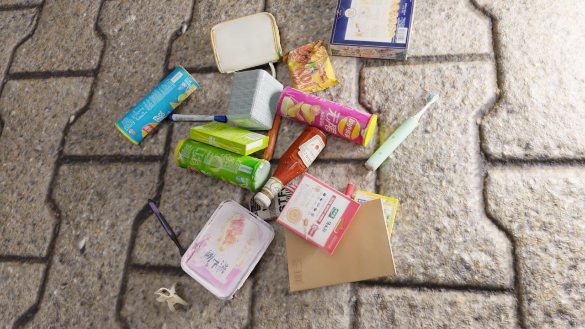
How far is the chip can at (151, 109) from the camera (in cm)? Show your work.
Edges: (124, 135), (190, 74)
True size across the line of sight ≈ 21.8 cm
Size in pixels = √((190 − 124)² + (135 − 74)²) = 90 px
Focal length ≈ 420 px
Distance = focal length × true size ÷ size in pixels = 420 × 21.8 ÷ 90 = 101.7 cm
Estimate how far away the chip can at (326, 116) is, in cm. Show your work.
Edges: (279, 97), (373, 131)
True size across the line of sight ≈ 21.8 cm
Size in pixels = √((373 − 279)² + (131 − 97)²) = 100 px
Distance = focal length × true size ÷ size in pixels = 420 × 21.8 ÷ 100 = 91.6 cm
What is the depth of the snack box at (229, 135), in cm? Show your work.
Edges: (193, 127), (265, 148)
True size across the line of sight ≈ 16.7 cm
Size in pixels = √((265 − 193)² + (148 − 127)²) = 75 px
Distance = focal length × true size ÷ size in pixels = 420 × 16.7 ÷ 75 = 93.5 cm
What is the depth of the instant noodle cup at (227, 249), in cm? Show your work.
Edges: (254, 213), (202, 285)
True size across the line of sight ≈ 18.3 cm
Size in pixels = √((254 − 202)² + (285 − 213)²) = 89 px
Distance = focal length × true size ÷ size in pixels = 420 × 18.3 ÷ 89 = 86.4 cm
